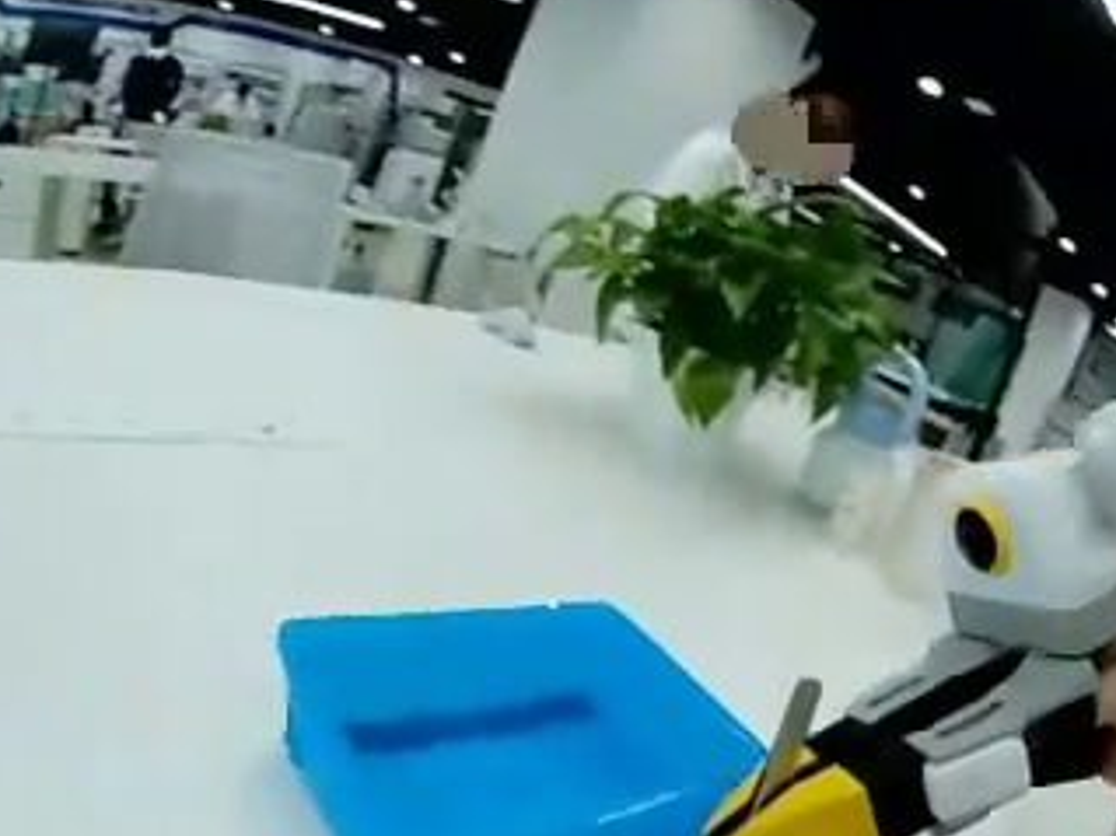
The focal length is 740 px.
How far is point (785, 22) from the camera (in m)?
2.978
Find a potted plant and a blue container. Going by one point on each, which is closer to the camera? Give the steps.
Potted plant: at (757, 295), depth ≈ 70.9 cm
Blue container: at (502, 764), depth ≈ 30.5 cm
Depths: 30.5 < 70.9
Answer: blue container
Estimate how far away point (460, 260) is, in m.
3.240
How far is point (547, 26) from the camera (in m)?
3.116
